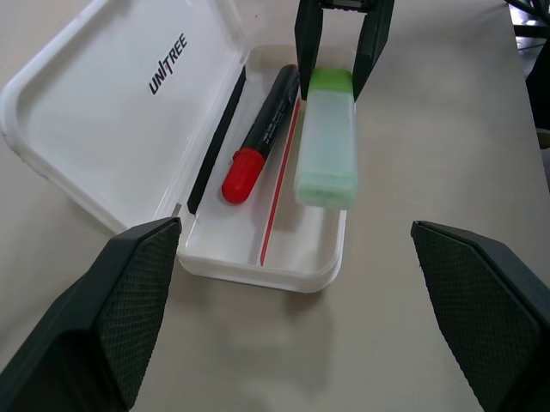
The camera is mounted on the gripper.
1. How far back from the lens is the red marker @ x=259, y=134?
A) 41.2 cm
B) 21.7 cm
B
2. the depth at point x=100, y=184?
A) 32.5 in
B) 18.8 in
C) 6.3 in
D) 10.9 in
C
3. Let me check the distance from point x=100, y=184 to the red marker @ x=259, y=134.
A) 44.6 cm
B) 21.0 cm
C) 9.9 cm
C
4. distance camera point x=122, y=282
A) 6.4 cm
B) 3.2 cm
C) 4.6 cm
A
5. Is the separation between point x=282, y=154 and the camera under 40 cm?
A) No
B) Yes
B
